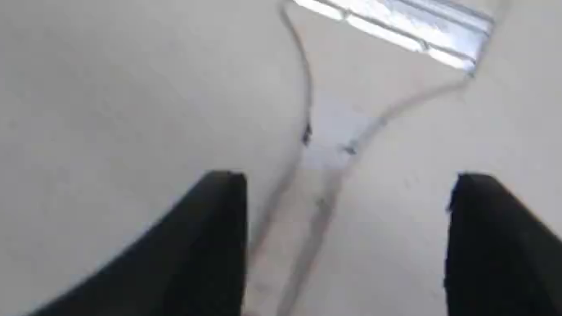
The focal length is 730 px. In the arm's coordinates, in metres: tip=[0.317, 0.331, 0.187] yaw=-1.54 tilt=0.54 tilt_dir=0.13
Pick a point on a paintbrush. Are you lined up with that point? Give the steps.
Paintbrush: at (393, 11)
Going straight down, the gripper lands at: (363, 202)
Error right in the image ≈ 0.013 m
Error up in the image ≈ 0.090 m
Image right, in the arm's axes = (cos(yaw), sin(yaw)) = (cos(-1.54), sin(-1.54)) = (0.031, -1.000)
Image up, in the arm's axes = (-sin(yaw), cos(yaw)) = (1.000, 0.031)
Move = error right × image right + error up × image up = 0.013 × (0.031, -1.000) + 0.090 × (1.000, 0.031) = (0.090, -0.010) m
Goal = tip + move = (0.317, 0.331) + (0.090, -0.010) = (0.407, 0.321) m
Distance to move = √(0.090² + (-0.010)²) = 0.091 m
Lined up (within 0.02 m)? 0.091 ≥ 0.02, so no
